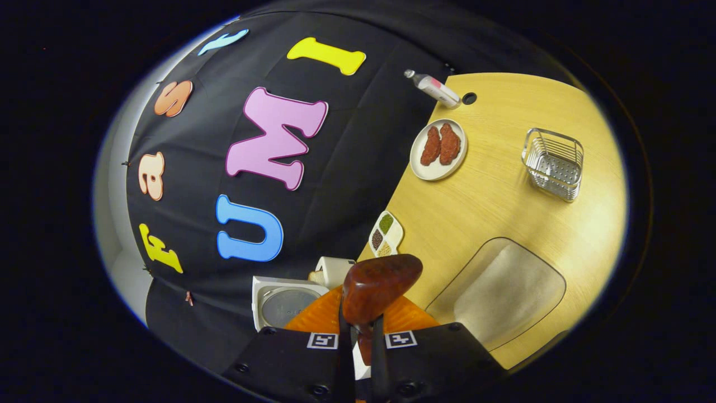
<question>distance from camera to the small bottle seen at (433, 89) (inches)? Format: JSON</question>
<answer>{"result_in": 13.7}</answer>
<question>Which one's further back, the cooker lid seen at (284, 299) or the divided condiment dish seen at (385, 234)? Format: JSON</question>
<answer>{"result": "divided condiment dish"}</answer>
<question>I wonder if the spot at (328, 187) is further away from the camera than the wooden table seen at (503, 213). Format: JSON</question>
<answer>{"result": true}</answer>
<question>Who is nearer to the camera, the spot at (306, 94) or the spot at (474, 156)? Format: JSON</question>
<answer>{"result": "spot at (474, 156)"}</answer>
